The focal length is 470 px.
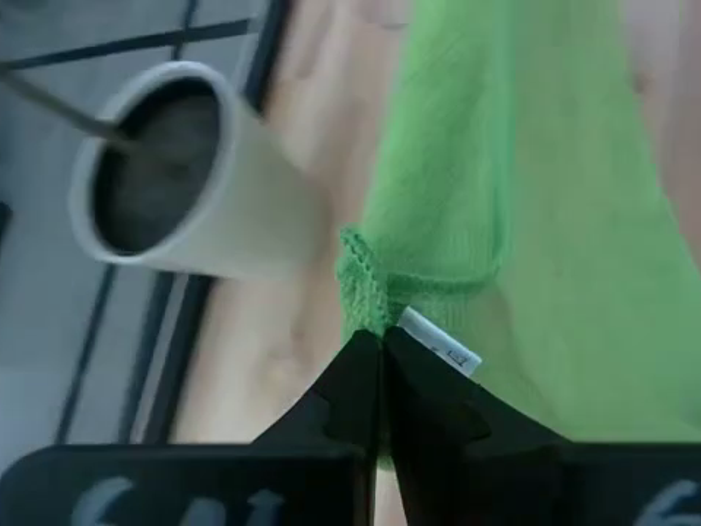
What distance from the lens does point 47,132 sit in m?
2.409

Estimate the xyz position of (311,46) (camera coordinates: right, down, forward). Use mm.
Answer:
(-36, -203, 441)

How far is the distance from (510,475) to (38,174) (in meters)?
2.850

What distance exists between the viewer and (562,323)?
0.266 metres

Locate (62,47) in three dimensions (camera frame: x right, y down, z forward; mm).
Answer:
(-1609, -1203, 2566)

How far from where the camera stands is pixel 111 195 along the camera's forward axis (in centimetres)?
31.6

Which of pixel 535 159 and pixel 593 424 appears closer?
pixel 593 424

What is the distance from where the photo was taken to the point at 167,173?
0.302 meters

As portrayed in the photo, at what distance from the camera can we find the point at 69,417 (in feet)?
5.984

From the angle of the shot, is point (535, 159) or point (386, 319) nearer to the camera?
point (386, 319)

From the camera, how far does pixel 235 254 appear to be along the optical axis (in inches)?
11.80

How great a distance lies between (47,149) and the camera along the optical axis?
2.369m

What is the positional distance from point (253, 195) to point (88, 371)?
1.903 metres

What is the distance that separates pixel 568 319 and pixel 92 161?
0.319 m

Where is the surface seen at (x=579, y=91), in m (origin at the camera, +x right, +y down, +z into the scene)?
(0.143, -0.108, 0.301)

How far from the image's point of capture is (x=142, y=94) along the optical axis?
30.7cm

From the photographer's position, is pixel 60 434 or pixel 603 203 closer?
pixel 603 203

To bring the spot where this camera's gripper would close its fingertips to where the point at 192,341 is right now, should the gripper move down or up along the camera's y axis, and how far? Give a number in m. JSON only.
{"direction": "down", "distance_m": 0.049}

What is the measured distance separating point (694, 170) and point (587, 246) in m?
0.073

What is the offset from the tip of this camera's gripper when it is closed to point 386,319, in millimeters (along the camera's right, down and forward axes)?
(2, -7, -2)

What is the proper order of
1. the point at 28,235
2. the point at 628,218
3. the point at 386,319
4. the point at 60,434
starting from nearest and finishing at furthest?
1. the point at 386,319
2. the point at 628,218
3. the point at 60,434
4. the point at 28,235

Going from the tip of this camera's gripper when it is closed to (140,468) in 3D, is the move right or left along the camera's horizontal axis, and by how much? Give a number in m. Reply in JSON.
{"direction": "left", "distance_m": 0.021}

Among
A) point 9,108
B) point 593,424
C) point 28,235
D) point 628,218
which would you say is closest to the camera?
point 593,424

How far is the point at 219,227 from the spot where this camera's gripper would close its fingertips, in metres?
0.183

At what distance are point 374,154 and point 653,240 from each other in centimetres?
19.9

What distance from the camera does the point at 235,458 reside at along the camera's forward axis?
34 millimetres

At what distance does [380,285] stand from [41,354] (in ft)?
7.708
